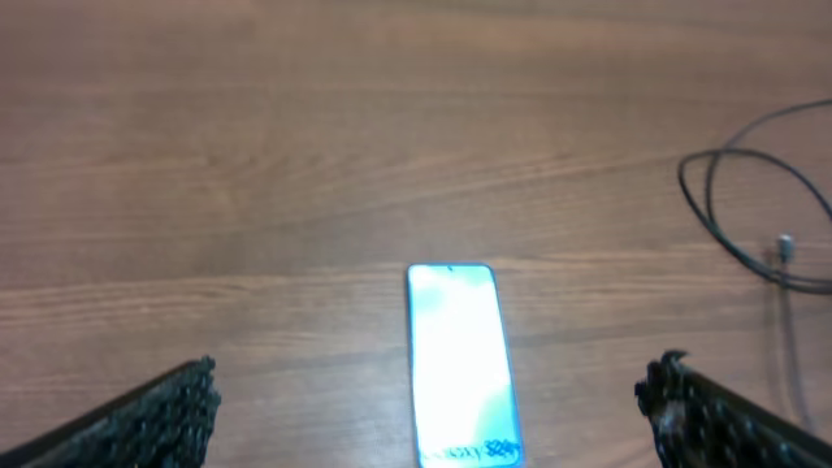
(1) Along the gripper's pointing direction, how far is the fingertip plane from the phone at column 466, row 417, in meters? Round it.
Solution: 0.15 m.
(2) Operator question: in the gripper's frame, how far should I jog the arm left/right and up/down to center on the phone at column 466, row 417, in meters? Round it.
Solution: Right 0.04 m and down 0.18 m.
